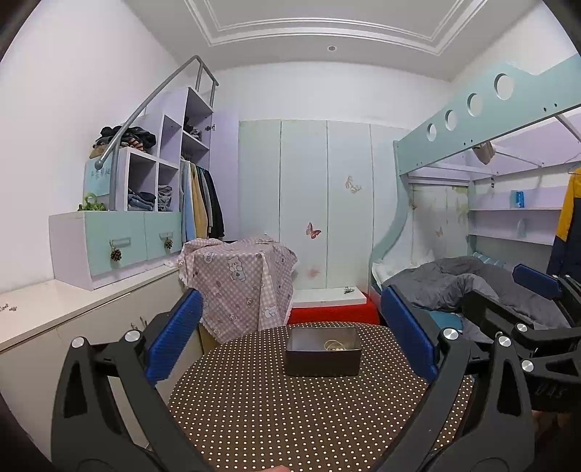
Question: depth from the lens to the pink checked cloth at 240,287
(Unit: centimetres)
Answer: 109.6

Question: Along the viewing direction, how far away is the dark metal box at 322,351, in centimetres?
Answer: 34.9

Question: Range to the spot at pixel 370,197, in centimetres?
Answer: 177.4

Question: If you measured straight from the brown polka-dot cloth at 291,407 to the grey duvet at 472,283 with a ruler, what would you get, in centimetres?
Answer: 104.0

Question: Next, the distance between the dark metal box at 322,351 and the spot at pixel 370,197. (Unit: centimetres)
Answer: 160.7

